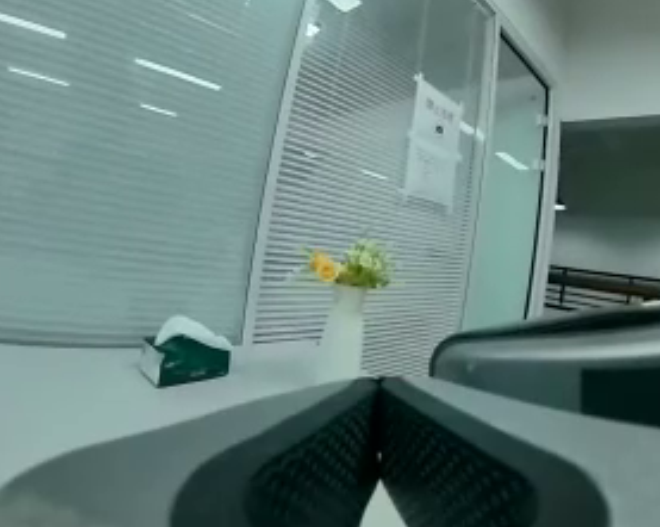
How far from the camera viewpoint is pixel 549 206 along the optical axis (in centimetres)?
208.9

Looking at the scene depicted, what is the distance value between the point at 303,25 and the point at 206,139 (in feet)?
1.446

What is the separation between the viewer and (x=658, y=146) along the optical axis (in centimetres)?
290.5

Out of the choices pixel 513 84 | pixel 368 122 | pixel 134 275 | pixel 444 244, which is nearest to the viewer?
pixel 134 275

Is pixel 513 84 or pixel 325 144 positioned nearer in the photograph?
pixel 325 144

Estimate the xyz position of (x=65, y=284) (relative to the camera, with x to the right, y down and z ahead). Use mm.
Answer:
(-550, 63, 678)

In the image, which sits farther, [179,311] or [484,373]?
[179,311]

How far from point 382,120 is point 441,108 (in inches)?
13.87

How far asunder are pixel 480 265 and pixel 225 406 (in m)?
1.434

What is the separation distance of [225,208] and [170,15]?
1.571 feet

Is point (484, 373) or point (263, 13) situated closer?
point (484, 373)

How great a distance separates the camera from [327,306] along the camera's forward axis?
43.47 inches

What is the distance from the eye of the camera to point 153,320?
2.654 ft

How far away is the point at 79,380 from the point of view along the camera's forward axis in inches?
22.95

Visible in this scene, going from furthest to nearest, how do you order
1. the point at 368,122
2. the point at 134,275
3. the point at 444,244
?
the point at 444,244
the point at 368,122
the point at 134,275

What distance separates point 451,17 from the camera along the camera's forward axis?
4.135 ft

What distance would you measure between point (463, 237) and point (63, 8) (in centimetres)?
157.0

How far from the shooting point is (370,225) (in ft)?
3.810

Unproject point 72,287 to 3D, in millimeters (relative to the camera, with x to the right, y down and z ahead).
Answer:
(-537, 67, 687)

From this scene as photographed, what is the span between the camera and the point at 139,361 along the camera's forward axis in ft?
2.379

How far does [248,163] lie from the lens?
0.875m

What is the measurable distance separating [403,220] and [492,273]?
81.3cm

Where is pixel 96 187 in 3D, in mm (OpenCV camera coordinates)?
(-491, -142, 678)
